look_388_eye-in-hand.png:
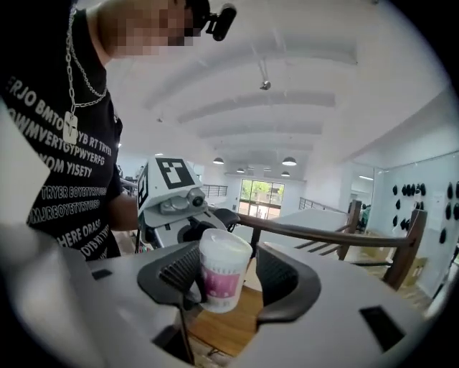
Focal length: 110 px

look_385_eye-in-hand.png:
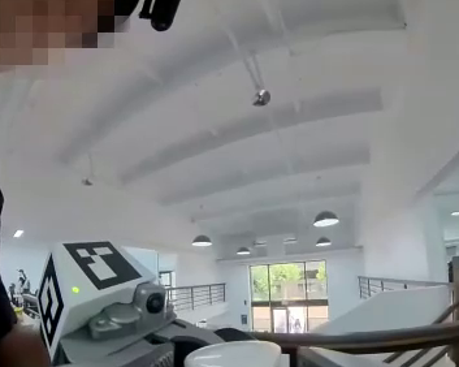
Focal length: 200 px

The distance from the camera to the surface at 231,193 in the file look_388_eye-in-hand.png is 6.07 m.
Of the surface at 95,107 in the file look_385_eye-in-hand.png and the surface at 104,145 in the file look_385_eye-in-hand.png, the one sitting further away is the surface at 104,145 in the file look_385_eye-in-hand.png.
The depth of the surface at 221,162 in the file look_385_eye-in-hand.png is 4.29 m.
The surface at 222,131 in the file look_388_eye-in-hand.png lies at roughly 4.36 m from the camera.
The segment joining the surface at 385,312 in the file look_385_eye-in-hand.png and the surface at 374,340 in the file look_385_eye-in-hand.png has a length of 1.60 m.
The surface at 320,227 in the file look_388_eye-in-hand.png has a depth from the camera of 1.66 m.
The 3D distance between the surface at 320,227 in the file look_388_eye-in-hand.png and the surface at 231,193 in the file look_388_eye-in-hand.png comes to 4.74 m.
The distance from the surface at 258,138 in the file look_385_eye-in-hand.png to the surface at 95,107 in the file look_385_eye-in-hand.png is 2.65 m.
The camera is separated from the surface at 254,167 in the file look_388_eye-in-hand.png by 5.49 m.
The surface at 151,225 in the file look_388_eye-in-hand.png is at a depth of 0.11 m.
